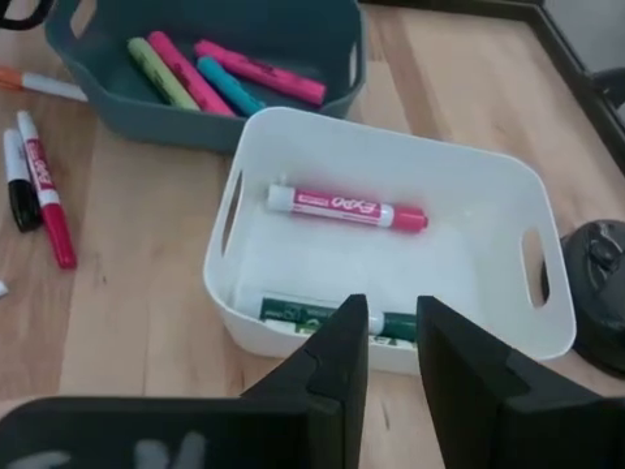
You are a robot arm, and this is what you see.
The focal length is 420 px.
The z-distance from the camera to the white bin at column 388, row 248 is 31.4cm.
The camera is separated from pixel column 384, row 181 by 29.4cm.
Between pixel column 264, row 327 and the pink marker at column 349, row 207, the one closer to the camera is pixel column 264, row 327.
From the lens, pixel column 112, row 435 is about 3.8cm away.
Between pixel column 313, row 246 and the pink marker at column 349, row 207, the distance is 3.9cm.
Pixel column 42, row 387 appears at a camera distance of 24.0cm.
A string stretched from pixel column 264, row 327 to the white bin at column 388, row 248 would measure 13.4cm.
